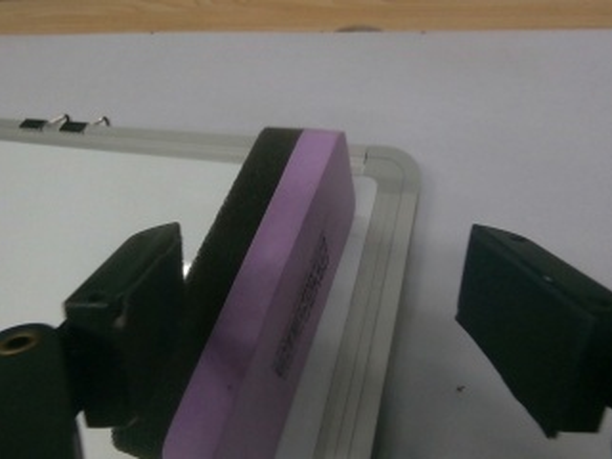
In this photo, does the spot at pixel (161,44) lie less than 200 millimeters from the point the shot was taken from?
no
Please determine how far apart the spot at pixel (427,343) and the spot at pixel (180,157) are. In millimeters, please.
Roughly 148 millimeters in a straight line.
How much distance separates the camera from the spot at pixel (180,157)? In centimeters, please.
21.4 centimeters, roughly.
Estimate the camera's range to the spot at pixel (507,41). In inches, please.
About 9.6 inches from the camera.
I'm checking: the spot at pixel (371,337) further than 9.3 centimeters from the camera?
yes
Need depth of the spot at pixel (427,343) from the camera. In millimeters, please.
Looks like 154 millimeters.
